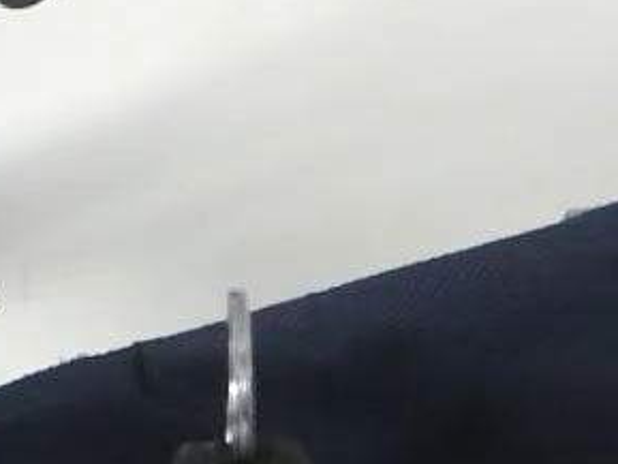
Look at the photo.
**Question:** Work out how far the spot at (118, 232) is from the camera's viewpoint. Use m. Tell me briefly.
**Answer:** The range from the camera to the spot at (118, 232) is 0.519 meters.

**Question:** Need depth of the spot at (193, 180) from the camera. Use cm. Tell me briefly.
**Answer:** Along the camera's viewing axis, the spot at (193, 180) is 53.5 centimeters out.

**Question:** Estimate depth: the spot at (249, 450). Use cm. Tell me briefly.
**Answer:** From the viewpoint of this photo, the spot at (249, 450) is 11.1 centimeters away.

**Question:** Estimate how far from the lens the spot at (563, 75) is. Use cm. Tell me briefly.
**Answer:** The z-distance from the camera to the spot at (563, 75) is 52.6 centimeters.

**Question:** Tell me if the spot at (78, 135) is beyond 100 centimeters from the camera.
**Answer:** No

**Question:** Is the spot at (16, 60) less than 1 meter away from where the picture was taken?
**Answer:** Yes

